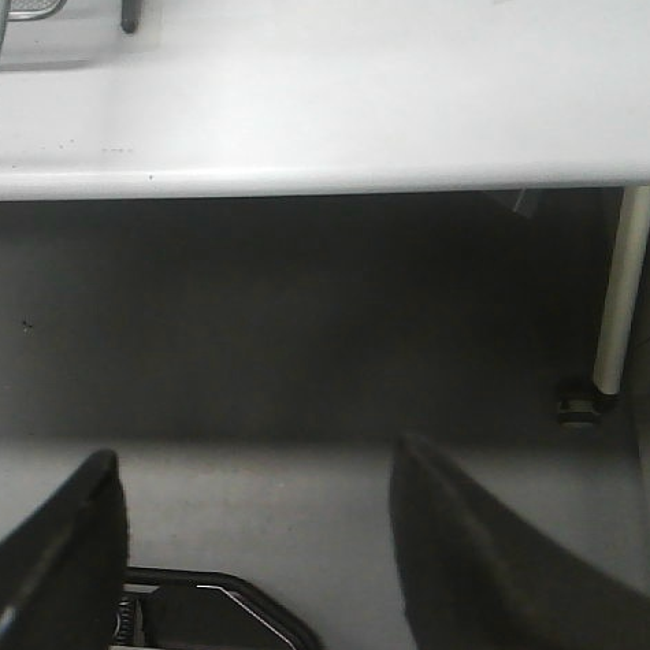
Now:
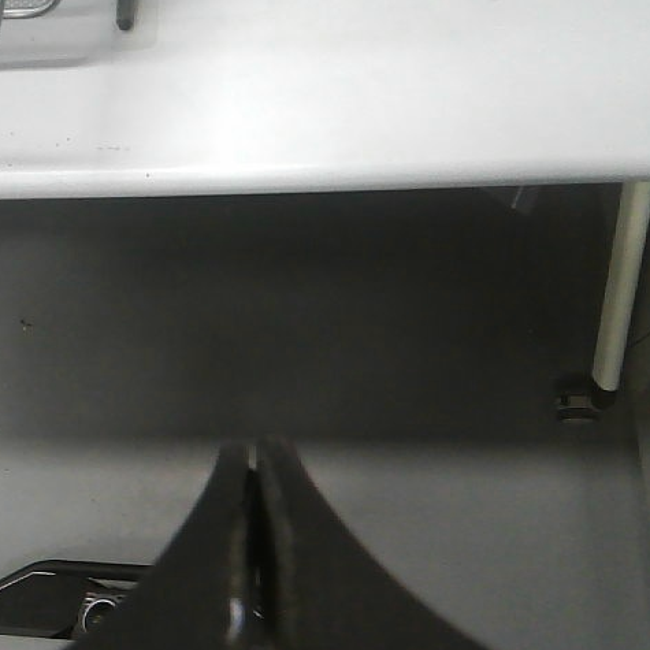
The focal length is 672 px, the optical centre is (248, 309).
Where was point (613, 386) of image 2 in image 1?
[614, 390]
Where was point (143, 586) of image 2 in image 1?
on the gripper
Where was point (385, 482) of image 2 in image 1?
[385, 485]
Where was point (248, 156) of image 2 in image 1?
[251, 158]
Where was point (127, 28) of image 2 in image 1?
[132, 30]
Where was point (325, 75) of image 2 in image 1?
[328, 79]
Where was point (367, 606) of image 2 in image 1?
on the gripper
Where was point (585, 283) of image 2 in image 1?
[585, 288]
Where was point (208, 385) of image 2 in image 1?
[209, 387]
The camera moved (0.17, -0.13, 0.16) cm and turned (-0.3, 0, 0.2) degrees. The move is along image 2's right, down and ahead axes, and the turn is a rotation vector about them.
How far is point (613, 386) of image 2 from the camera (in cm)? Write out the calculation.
Same point in image 1: (614, 390)
Lens distortion: small
With the camera's turn undone = (614, 390) rotated by (0.3, 0, -0.2) degrees = (614, 385)
Shift in x = 614 - 613 = 1 px, too small to triangulate
Depth by eye ~ 102.7 cm
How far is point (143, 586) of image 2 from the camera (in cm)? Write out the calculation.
Same point in image 1: it moves with the camera, so can't triangulate
Depth by eye ~ 7.3 cm
